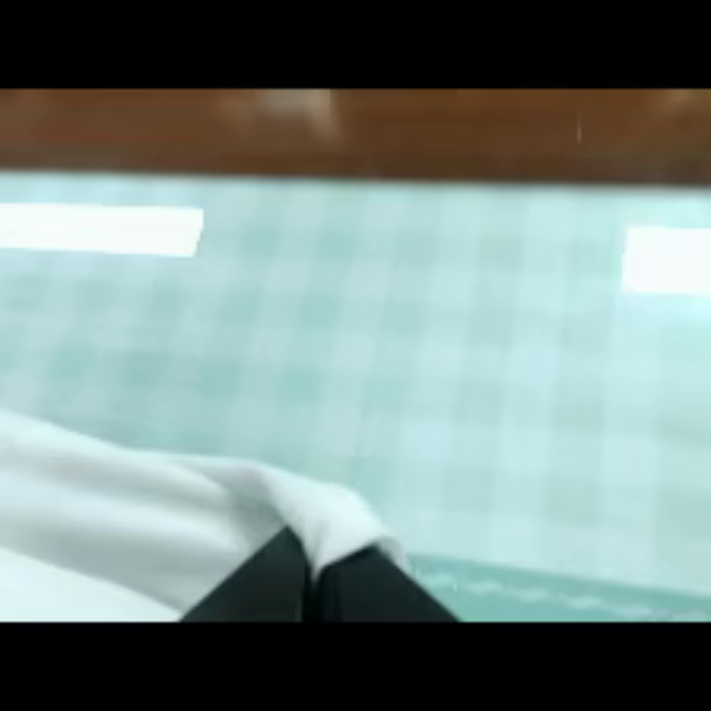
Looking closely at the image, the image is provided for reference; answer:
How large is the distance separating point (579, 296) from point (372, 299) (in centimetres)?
17.7

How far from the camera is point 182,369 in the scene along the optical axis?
67.1 centimetres

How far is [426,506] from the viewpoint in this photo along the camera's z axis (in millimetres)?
574

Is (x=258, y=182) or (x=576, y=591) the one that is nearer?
(x=576, y=591)

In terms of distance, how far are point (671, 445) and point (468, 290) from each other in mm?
208

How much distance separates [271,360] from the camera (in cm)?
65.6

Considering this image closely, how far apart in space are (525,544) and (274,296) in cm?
31.4

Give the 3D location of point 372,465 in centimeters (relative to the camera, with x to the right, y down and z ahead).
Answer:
(5.3, 5.7, 59.6)

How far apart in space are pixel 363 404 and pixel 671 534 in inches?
9.92

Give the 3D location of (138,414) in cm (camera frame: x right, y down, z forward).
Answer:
(-15.5, 1.7, 66.1)

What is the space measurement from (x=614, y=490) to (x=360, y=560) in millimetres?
445

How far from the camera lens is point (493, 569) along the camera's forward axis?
544 mm

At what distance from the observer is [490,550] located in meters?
0.550

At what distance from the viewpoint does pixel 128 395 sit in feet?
2.199

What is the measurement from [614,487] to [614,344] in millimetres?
122

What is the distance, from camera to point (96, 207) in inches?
30.24

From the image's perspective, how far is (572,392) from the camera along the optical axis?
1.919 feet

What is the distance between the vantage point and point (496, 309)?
0.631 meters

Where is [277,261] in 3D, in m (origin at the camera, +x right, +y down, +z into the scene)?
(-0.030, -0.128, 0.697)
